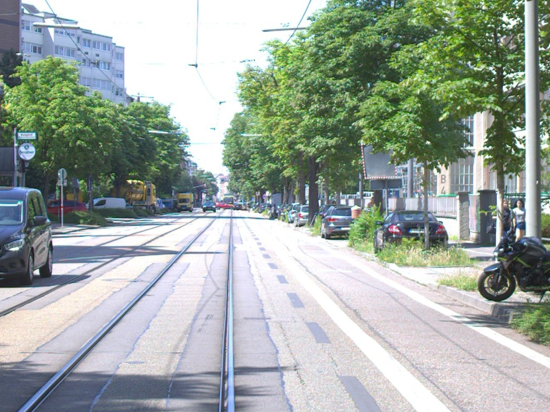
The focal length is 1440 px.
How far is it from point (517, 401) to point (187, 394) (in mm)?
2654

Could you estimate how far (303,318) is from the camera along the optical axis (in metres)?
19.7

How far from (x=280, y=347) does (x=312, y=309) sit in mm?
6085

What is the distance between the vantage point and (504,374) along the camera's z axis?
44.7ft

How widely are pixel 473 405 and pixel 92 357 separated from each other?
4.49 metres

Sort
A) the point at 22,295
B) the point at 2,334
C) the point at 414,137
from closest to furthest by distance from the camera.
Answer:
the point at 2,334
the point at 22,295
the point at 414,137

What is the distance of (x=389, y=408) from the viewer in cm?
1095

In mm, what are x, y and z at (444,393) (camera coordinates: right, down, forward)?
(1400, 1539, 11926)

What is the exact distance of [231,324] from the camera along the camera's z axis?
18360 millimetres

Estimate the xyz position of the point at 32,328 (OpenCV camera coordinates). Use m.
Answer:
(-2.91, 1.47, 17.26)

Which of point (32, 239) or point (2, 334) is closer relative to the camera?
point (2, 334)

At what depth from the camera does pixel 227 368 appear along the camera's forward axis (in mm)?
13418

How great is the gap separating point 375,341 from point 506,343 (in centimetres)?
166

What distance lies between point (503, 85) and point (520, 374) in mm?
13430

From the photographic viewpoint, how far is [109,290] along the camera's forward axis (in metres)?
25.2

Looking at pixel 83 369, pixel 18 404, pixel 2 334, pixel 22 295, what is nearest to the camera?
pixel 18 404

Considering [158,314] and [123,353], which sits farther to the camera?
[158,314]

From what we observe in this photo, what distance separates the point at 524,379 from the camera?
13.3m

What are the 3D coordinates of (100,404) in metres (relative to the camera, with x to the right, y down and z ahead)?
(-1.33, 1.50, 10.95)

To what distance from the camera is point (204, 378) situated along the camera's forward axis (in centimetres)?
1253

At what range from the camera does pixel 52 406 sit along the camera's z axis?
11043 millimetres

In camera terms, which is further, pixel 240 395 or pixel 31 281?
pixel 31 281

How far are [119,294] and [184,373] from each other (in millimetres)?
11025
